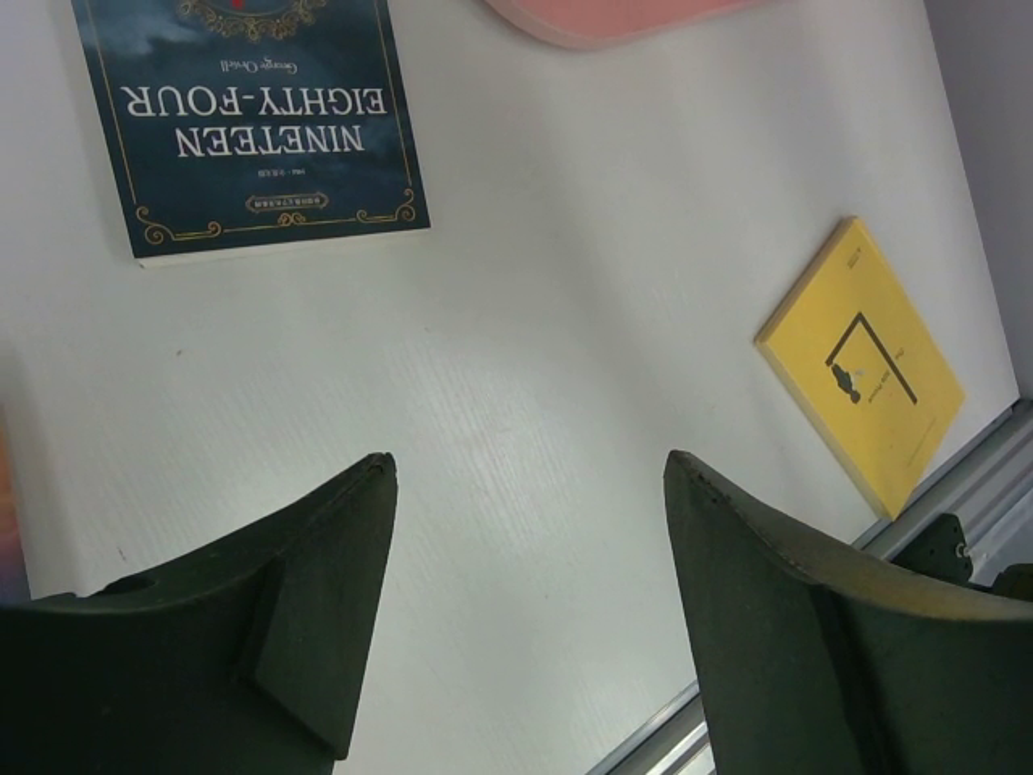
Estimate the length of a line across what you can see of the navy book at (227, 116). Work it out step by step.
Physical size ≈ 14.4 cm
Opposite edges: (104, 131), (404, 96)
Apparent size = √((404 − 104)² + (131 − 96)²) = 302 px
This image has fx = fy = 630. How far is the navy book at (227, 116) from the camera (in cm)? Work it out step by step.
Depth = focal length × physical size ÷ apparent size = 630 × 14.4 ÷ 302 = 30.0 cm
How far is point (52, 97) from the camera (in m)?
0.28
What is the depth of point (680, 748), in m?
0.45
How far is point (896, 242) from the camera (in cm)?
55.6
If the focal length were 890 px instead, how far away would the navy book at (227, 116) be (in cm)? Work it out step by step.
Depth = focal length × physical size ÷ apparent size = 890 × 14.4 ÷ 302 = 42.4 cm
